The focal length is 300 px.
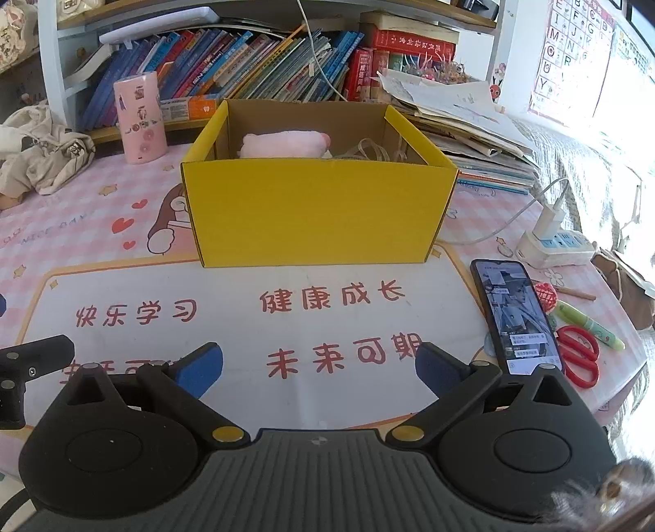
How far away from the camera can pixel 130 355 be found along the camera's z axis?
223 millimetres

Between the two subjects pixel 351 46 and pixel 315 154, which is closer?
pixel 315 154

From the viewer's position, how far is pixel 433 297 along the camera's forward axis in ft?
0.97

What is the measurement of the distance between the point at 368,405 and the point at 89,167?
0.64 m

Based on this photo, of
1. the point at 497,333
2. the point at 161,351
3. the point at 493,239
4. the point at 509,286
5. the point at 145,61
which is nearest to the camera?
the point at 161,351

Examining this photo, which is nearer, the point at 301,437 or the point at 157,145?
the point at 301,437

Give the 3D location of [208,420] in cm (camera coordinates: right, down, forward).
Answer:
(-2.5, 3.4, 6.1)

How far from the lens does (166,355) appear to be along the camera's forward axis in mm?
229

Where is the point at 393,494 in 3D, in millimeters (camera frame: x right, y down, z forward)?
(12, 35, 38)

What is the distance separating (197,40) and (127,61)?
16.3 cm

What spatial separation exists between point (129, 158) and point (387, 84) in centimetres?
48.0

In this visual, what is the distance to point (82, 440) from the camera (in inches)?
1.67

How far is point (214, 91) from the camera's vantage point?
0.55 meters

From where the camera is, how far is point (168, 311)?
260 mm

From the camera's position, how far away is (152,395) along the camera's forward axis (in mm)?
74

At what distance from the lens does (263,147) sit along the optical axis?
11.35 inches

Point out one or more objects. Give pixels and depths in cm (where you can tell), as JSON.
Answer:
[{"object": "green pen", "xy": [590, 323]}, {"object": "power strip", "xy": [557, 246], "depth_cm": 33.4}, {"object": "black phone", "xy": [518, 319], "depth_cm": 26.2}, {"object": "yellow cardboard box", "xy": [315, 213], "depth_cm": 26.6}]

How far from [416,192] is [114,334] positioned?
0.31m
